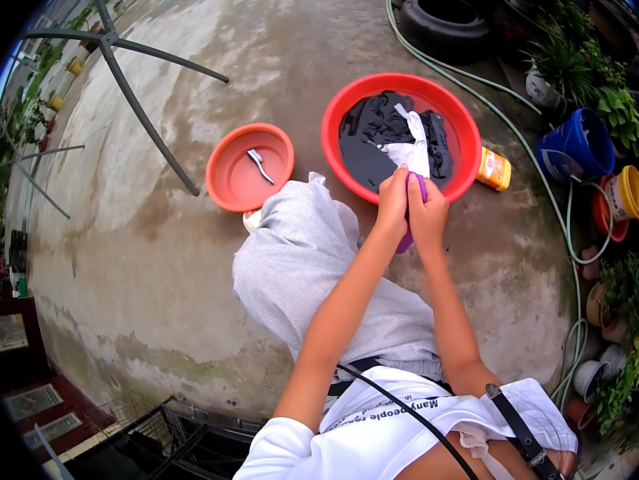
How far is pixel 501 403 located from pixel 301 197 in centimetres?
44.5

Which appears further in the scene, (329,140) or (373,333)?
(329,140)

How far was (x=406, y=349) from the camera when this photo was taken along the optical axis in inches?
14.32

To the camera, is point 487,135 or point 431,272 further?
point 487,135

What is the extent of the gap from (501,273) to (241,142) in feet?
4.067

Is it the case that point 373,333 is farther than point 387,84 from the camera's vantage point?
No

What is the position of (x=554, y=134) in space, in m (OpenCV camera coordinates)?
(1.065, -0.490, 0.652)

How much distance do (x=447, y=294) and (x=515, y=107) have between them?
1.197 metres

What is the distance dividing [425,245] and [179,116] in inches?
58.03

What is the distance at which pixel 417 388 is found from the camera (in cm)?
32.7

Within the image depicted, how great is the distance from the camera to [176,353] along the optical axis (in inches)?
39.24

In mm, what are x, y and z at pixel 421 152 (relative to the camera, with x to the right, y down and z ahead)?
(377, -329, 820)

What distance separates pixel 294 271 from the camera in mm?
364

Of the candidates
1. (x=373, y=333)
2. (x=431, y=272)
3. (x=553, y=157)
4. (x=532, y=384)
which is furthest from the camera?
(x=553, y=157)

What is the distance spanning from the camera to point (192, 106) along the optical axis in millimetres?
1128

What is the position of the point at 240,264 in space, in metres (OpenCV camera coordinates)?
(-0.121, 0.037, 0.364)

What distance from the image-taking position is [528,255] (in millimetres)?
784

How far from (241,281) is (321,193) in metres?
0.249

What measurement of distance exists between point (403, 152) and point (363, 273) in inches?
26.41

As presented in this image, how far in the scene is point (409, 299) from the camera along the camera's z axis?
44.9cm

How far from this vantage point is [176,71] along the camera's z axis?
126.1 cm

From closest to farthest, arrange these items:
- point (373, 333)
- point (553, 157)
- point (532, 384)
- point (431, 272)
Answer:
point (532, 384) → point (431, 272) → point (373, 333) → point (553, 157)

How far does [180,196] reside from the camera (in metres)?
1.081
